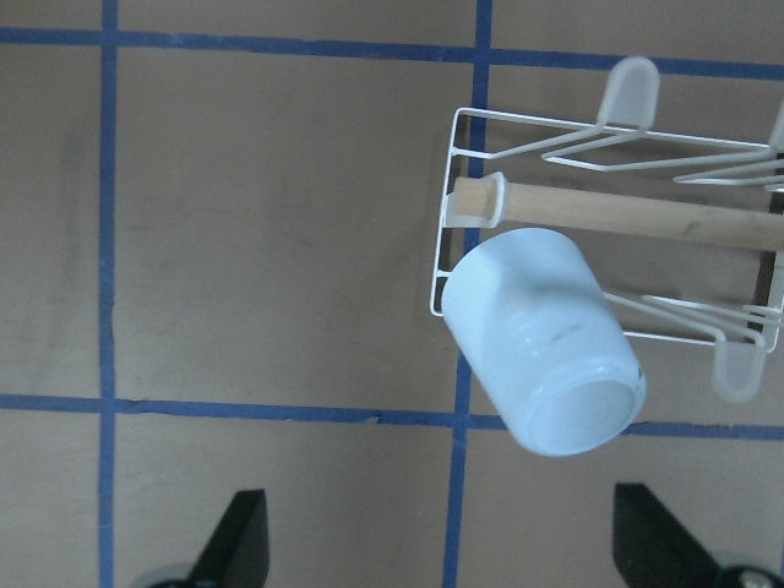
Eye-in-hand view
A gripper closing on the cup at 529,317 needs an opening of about six centimetres.
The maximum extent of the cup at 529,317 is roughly ten centimetres.
